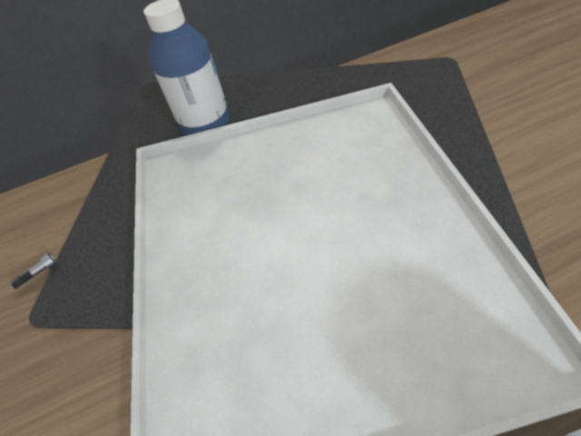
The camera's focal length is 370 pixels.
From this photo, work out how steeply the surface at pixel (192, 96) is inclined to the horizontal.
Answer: 90 deg
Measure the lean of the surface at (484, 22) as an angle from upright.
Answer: 90 deg
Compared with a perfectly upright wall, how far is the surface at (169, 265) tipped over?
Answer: 90 deg
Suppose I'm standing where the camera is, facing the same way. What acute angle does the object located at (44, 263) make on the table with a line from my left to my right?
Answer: 44 deg
